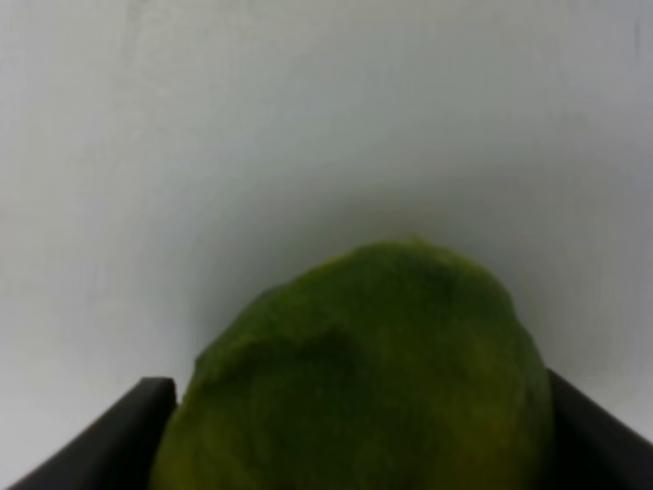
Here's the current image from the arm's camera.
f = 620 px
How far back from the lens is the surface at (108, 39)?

It's 11.4 cm away.

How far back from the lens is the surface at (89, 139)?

It's 11.9 cm away.

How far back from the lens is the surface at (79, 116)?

It's 11.8 cm away.

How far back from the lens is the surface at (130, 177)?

It's 12.1 cm away.

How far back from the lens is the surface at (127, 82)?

It's 11.6 cm away.

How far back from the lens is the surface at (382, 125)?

It's 11.6 cm away.

